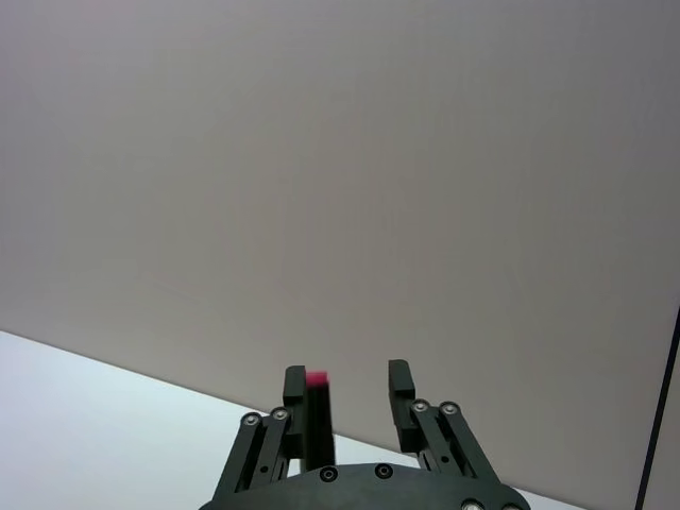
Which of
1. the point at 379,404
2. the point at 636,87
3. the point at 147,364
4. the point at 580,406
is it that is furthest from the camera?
the point at 147,364

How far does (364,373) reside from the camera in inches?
15.87

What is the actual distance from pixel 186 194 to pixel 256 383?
0.22 m

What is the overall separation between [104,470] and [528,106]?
466 mm

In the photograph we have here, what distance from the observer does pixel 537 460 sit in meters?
0.35

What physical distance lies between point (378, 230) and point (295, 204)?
8.6 cm

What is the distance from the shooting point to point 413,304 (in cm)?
36.8

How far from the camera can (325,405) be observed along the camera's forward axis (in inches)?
6.03

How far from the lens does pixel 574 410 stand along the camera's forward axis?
0.33m

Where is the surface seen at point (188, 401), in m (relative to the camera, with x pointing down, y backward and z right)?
(0.170, -0.486, -0.175)

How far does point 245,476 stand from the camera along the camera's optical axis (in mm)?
120

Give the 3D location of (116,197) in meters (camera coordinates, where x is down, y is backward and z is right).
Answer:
(-0.070, -0.500, -0.268)

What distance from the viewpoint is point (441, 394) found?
37.3 cm

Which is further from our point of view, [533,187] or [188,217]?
[188,217]

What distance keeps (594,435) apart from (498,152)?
0.23 meters

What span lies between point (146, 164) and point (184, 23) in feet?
0.50

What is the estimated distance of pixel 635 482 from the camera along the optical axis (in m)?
0.32

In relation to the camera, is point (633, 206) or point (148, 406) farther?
point (148, 406)

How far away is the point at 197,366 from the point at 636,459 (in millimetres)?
438

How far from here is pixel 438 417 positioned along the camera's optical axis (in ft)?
0.46

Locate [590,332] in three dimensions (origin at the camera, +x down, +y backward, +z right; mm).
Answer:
(58, -313, 189)

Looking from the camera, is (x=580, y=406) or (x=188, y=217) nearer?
(x=580, y=406)

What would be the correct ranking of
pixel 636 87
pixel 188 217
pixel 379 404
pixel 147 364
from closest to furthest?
1. pixel 636 87
2. pixel 379 404
3. pixel 188 217
4. pixel 147 364
